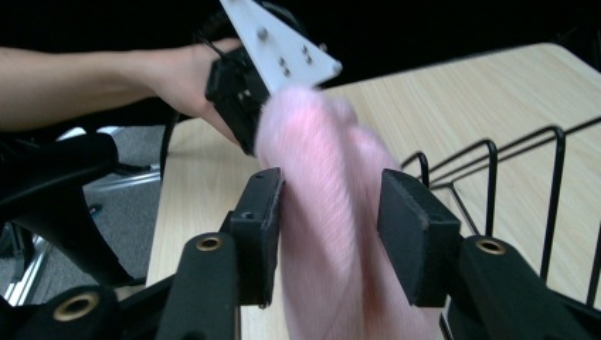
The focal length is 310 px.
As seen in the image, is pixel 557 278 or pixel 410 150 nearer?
pixel 557 278

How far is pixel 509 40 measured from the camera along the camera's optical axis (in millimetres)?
1180

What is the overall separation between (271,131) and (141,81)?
0.664 ft

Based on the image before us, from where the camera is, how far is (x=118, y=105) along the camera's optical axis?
31.5 centimetres

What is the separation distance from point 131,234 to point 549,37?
1.76 metres

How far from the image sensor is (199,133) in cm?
44.2

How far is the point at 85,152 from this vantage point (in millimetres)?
398

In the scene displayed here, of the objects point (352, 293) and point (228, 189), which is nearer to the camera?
point (352, 293)

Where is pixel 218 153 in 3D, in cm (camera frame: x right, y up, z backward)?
(-10.8, 2.1, -41.1)

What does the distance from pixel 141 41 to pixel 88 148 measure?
664 mm

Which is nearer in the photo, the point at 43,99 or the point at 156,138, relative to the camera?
the point at 43,99

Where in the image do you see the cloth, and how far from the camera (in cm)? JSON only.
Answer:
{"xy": [326, 234], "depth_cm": 9.2}

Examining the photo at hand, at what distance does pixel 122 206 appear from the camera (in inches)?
48.73

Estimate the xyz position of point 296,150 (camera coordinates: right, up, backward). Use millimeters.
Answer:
(-1, 7, -119)

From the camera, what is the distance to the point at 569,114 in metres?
0.38

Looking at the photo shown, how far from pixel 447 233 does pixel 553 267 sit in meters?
0.29

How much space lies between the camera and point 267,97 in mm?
221

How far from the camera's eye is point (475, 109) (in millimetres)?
405
